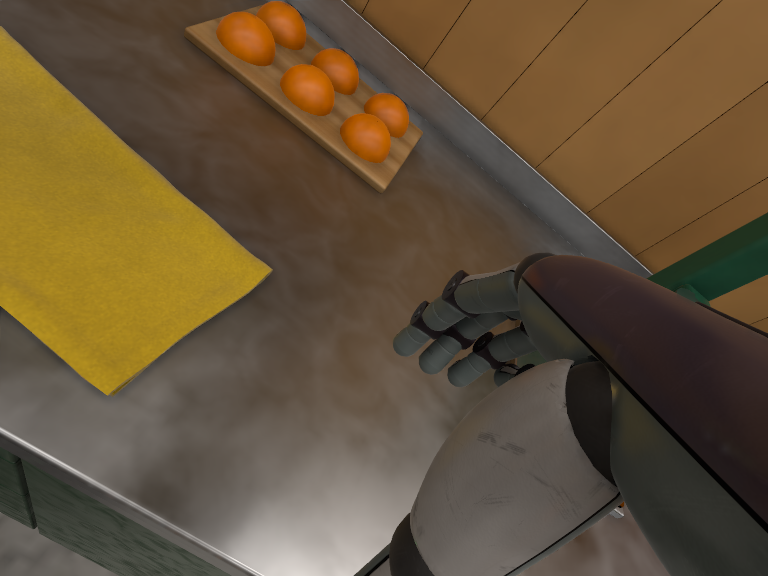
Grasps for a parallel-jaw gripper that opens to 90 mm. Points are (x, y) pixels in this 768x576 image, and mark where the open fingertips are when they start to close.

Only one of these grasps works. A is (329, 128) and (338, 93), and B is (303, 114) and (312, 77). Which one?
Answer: B

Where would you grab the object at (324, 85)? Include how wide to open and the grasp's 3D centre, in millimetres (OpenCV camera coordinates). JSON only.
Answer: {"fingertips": [[275, 75], [337, 109]], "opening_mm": 86, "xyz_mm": [-98, -252, 546]}

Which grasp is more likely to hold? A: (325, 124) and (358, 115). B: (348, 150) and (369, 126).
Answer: B

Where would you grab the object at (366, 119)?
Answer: [[346, 114], [376, 165]]

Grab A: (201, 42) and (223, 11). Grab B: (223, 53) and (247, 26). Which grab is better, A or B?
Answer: B

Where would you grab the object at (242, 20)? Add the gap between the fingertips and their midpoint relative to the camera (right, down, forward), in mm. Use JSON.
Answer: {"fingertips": [[210, 22], [281, 58]], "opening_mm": 89, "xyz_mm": [-172, -311, 532]}

